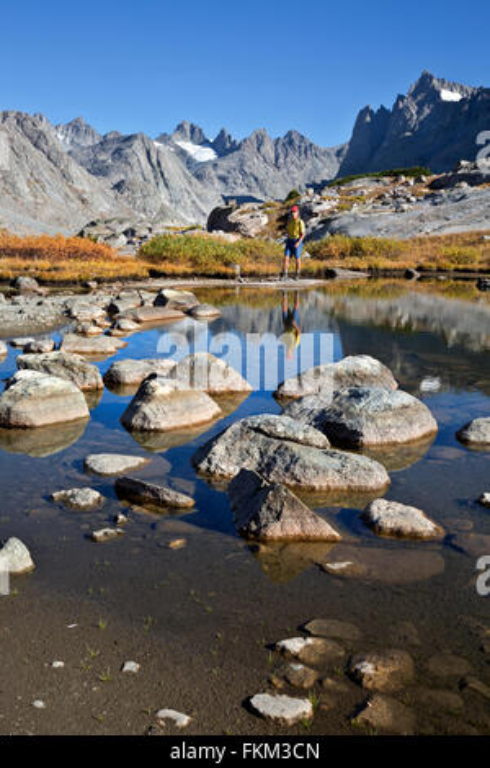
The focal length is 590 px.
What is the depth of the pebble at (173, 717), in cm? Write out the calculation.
Edges: (157, 711), (189, 723)
Real span ≈ 21.5 cm
Apparent span = √((189 - 157)² + (723 - 711)²) = 34 px
Distance = focal length × real span / apparent span = 590 × 21.5 / 34 = 373.1 cm
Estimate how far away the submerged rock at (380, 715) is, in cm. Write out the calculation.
Edges: (353, 718), (415, 726)
Real span ≈ 40.2 cm
Apparent span = √((415 - 353)² + (726 - 718)²) = 63 px
Distance = focal length × real span / apparent span = 590 × 40.2 / 63 = 376.5 cm
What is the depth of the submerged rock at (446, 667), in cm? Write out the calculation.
Edges: (427, 666), (470, 665)
Real span ≈ 31.9 cm
Apparent span = √((470 - 427)² + (666 - 665)²) = 43 px
Distance = focal length × real span / apparent span = 590 × 31.9 / 43 = 437.7 cm
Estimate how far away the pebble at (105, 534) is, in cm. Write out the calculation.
Edges: (91, 538), (122, 530)
Real span ≈ 33.8 cm
Apparent span = √((122 - 91)² + (538 - 530)²) = 32 px
Distance = focal length × real span / apparent span = 590 × 33.8 / 32 = 623.2 cm
